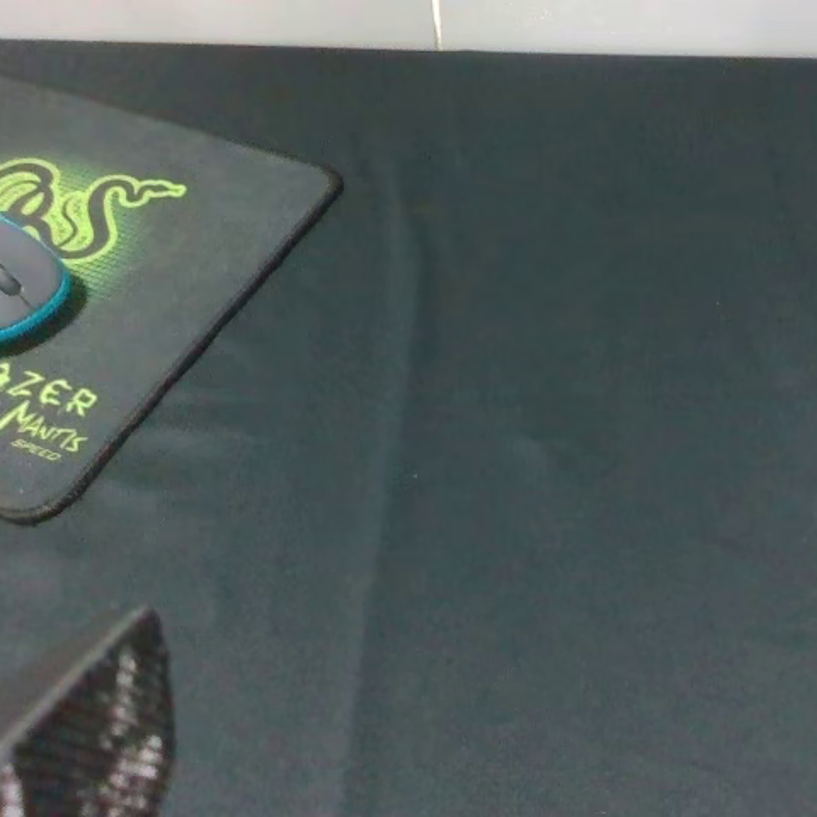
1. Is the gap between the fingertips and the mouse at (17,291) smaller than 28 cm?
no
